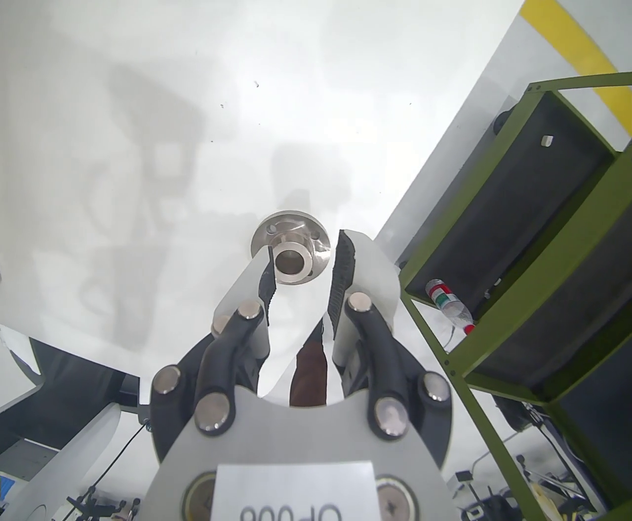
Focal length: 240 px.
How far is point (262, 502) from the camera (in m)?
0.04
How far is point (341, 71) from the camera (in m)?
0.12
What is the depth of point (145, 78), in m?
0.12
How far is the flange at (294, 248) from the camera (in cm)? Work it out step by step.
Actual size ~ 5.4 cm
Endpoints: (265, 219), (320, 274)
Size in the image = sqrt((320 - 265)**2 + (274 - 219)**2) = 78 px
Distance from the camera = focal length * actual size / size in the image = 240 * 5.4 / 78 = 16.6 cm
